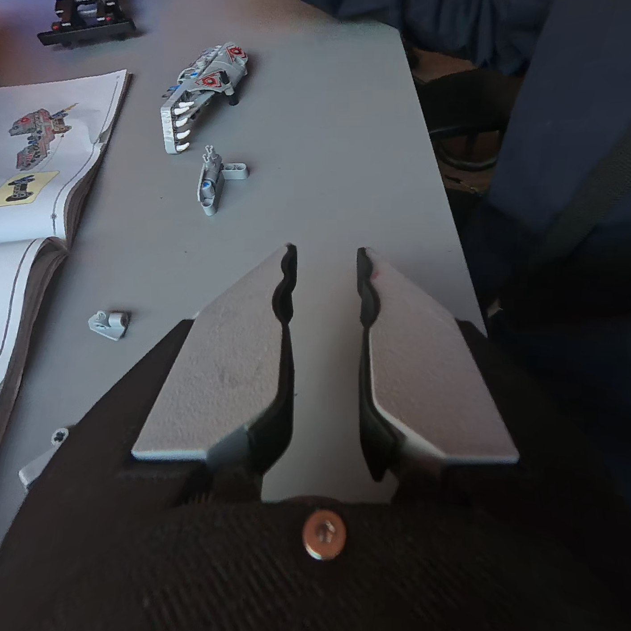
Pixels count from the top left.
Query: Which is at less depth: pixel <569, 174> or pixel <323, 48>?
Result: pixel <569, 174>
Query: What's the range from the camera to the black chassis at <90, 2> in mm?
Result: 336 mm
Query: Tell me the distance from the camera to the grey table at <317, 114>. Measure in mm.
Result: 263 mm
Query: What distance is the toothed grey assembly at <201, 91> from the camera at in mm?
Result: 257 mm
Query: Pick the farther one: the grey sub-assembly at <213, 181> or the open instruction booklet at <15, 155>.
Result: the open instruction booklet
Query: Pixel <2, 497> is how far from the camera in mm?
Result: 167 mm
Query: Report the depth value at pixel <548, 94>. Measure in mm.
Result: 173 mm
